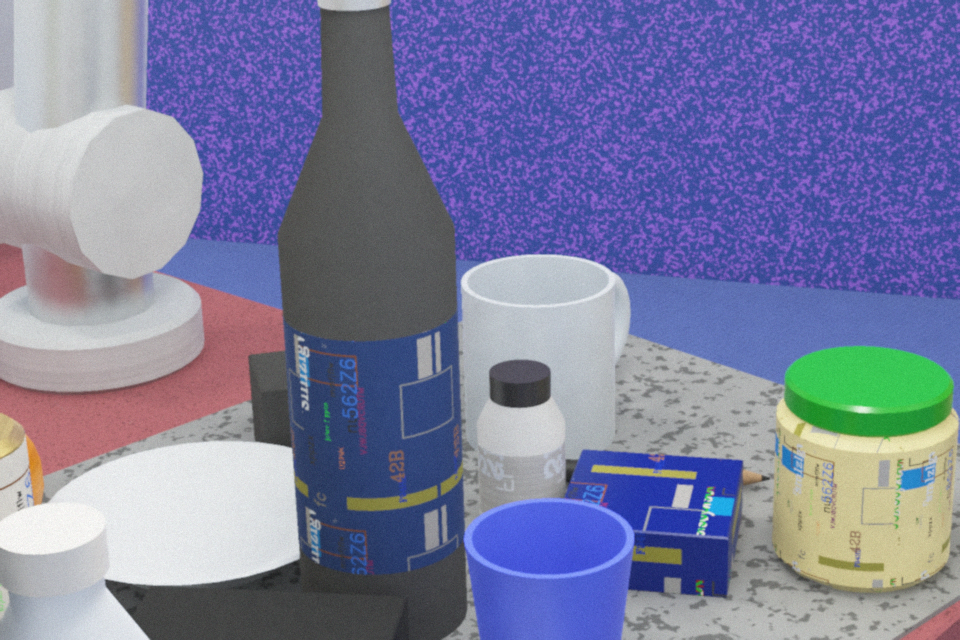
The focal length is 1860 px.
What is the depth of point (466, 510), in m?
0.955
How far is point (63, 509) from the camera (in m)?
0.515
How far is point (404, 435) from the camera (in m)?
0.792
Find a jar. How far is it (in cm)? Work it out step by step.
Position in the image: (864, 468)
Opposite edges: (855, 591), (872, 347)
Size in the image = sqrt((872 - 855)^2 + (591 - 347)^2) = 245 px
Real size: about 11.8 cm
Distance = focal length * real size / size in the image = 1860 * 11.8 / 245 = 89.6 cm
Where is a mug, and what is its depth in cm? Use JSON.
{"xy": [548, 337], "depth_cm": 97.6}
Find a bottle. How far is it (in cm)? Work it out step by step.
Position in the image: (520, 437)
Opposite edges: (477, 438), (564, 435)
Size in the image = sqrt((564 - 477)^2 + (438 - 435)^2) = 87 px
Real size: about 4.2 cm
Distance = focal length * real size / size in the image = 1860 * 4.2 / 87 = 89.8 cm
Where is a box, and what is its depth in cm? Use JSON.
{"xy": [669, 515], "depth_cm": 87.5}
